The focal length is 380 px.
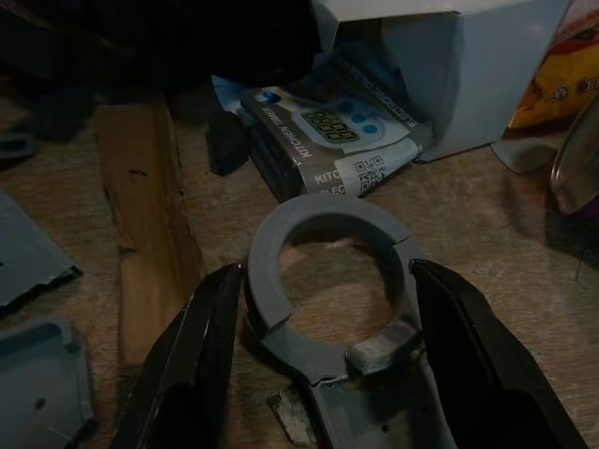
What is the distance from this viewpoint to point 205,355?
2.95 inches

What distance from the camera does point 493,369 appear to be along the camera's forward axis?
69 mm

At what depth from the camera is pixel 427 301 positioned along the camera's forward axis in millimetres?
100

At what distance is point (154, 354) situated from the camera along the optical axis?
73 millimetres

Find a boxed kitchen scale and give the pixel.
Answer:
(328, 131)

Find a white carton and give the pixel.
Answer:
(460,65)

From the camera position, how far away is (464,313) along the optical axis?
8.0 centimetres

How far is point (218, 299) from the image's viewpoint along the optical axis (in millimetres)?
88

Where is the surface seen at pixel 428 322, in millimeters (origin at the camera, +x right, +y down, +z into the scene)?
(33, 27, 99)

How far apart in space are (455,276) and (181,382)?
0.066 meters

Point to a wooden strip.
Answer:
(144, 224)

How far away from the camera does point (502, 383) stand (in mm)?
67

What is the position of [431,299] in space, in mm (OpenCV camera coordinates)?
(33, 20, 97)

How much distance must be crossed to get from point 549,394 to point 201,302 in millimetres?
69

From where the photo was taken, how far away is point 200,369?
0.071 metres
